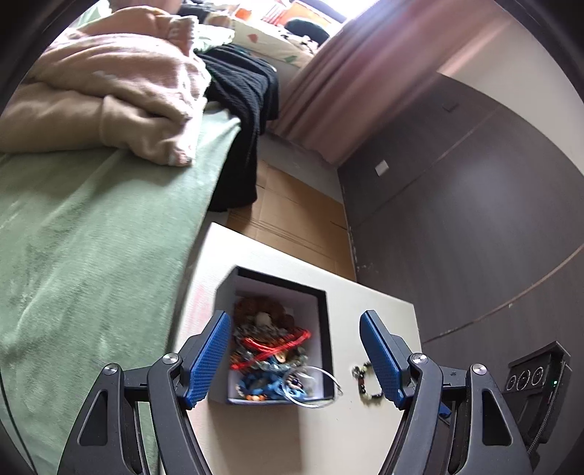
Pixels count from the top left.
Give me the range from the camera to the spot at (215, 231). Use a full sentence.
Answer: The z-distance from the camera to the spot at (215, 231) is 25.8 cm.
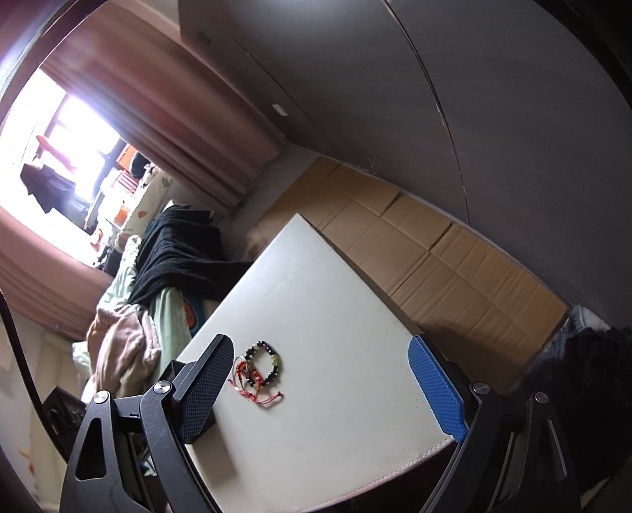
Give me the range from the camera to the spot at (253, 225). Use a full sentence.
Answer: The z-distance from the camera to the spot at (253, 225) is 135.9 cm.
